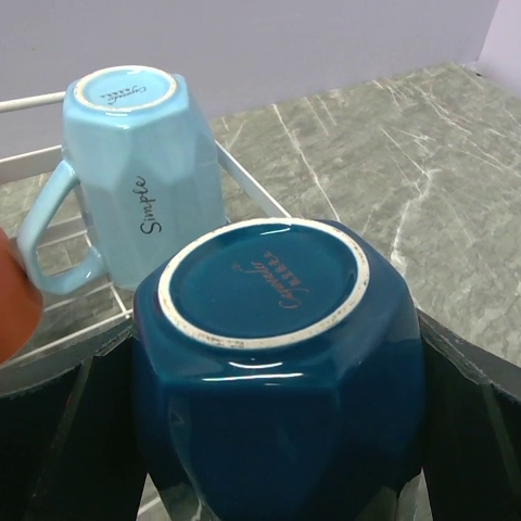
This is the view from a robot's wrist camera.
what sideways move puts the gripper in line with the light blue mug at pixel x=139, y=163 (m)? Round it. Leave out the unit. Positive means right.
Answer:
-0.07
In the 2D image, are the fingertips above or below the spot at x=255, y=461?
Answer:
above
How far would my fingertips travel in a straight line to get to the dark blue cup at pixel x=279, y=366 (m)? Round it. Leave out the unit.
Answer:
0.07
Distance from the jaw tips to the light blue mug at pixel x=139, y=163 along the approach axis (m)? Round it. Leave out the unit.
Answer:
0.08
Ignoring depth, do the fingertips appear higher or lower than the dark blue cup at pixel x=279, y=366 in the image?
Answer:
higher
